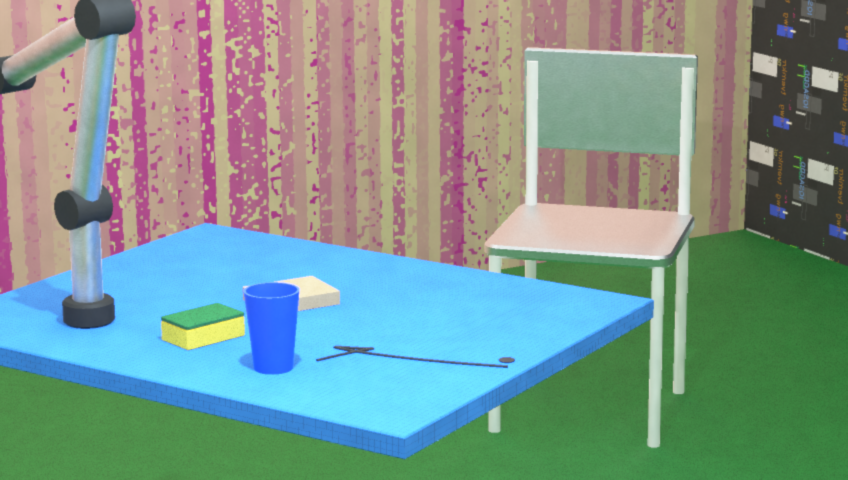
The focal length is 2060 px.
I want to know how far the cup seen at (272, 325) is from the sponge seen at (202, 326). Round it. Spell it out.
seventeen centimetres

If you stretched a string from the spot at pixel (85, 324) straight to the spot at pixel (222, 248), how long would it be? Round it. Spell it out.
forty-five centimetres

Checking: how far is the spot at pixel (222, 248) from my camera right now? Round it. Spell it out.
three hundred thirty-one centimetres

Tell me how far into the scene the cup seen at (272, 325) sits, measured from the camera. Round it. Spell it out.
two hundred sixty-nine centimetres

